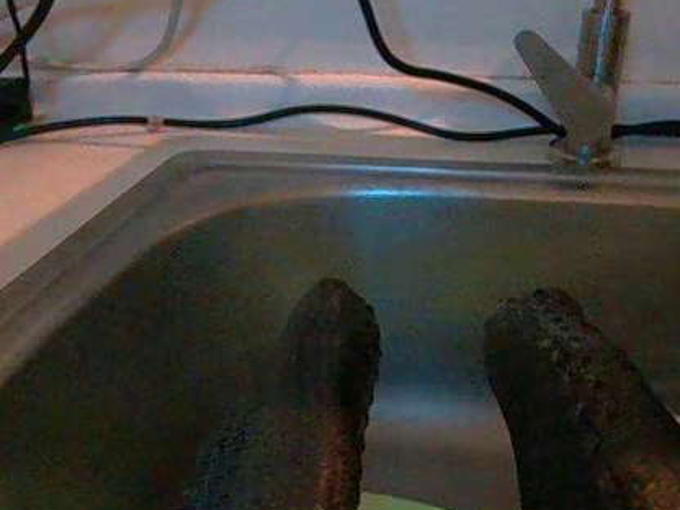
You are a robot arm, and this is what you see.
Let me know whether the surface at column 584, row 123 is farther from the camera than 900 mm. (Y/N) N
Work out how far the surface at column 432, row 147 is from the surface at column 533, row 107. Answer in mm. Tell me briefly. Around 72 mm.
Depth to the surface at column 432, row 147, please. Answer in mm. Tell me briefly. 434 mm from the camera.
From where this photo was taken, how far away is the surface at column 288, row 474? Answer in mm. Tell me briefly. Around 62 mm.
